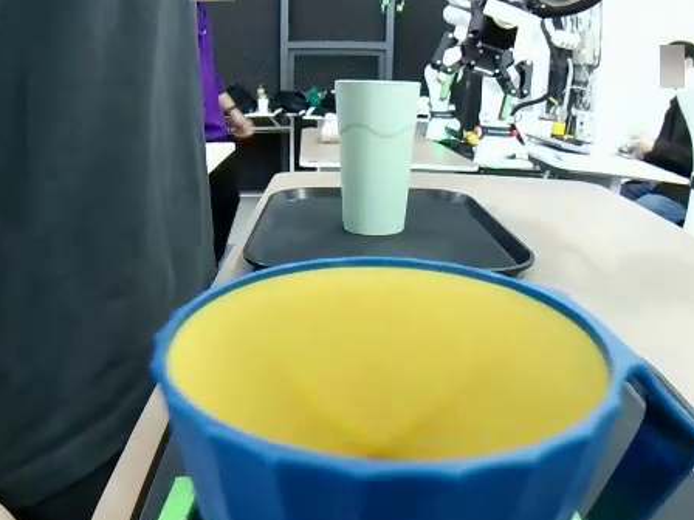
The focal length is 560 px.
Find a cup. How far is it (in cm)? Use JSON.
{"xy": [375, 110], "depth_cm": 51.5}
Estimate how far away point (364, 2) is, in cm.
417.7
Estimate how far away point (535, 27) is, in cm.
70.8
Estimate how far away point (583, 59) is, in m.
4.365
